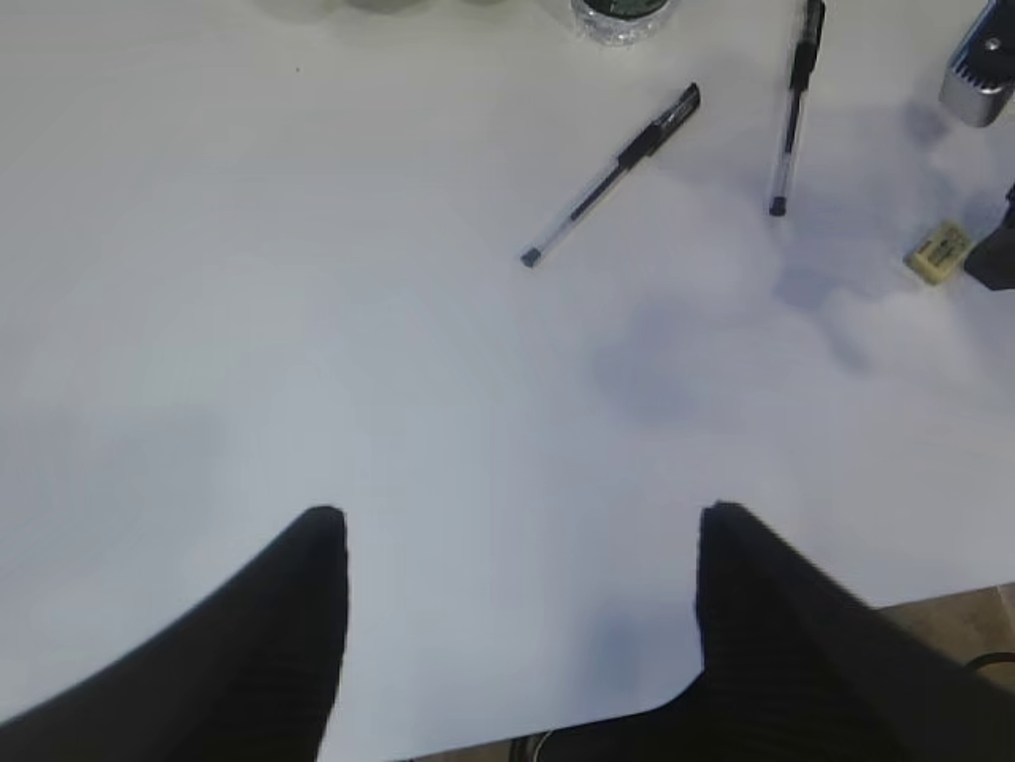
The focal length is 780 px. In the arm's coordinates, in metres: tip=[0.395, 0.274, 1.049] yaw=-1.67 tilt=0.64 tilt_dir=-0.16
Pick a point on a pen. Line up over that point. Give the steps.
Pen: at (671, 119)
Spot straight below the gripper: (486, 566)
Offset right in the picture ≈ 0.103 m
Offset up in the picture ≈ 0.250 m
Picture right, in the arm's axes = (cos(yaw), sin(yaw)) = (cos(-1.67), sin(-1.67)) = (-0.099, -0.995)
Picture up, in the arm's axes = (-sin(yaw), cos(yaw)) = (0.995, -0.099)
Move = offset right · picture right + offset up · picture up = 0.103 · (-0.099, -0.995) + 0.250 · (0.995, -0.099) = (0.239, -0.127) m
Goal = tip + move = (0.395, 0.274) + (0.239, -0.127) = (0.634, 0.147) m
Length of the move = √(0.239² + (-0.127)²) = 0.271 m
Lined up to begin with (within 0.02 m)? 0.271 ≥ 0.02, so no
